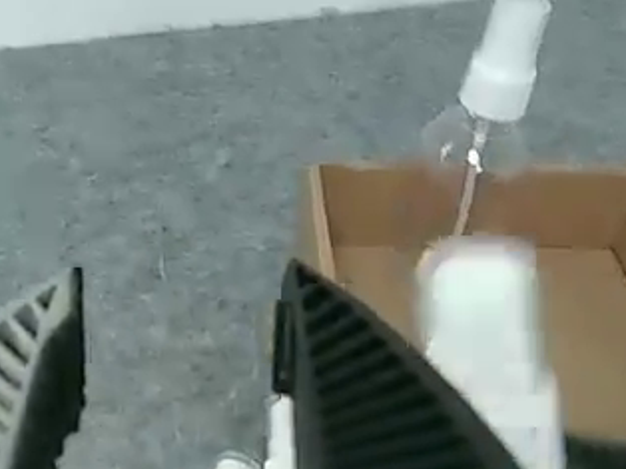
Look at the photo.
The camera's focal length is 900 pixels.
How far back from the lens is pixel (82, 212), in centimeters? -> Looks like 43.0 centimeters.
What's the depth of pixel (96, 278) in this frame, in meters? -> Around 0.405 meters.
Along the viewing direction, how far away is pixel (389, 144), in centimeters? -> Depth: 48.9 centimeters.
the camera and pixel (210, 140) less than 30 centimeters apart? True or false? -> False.
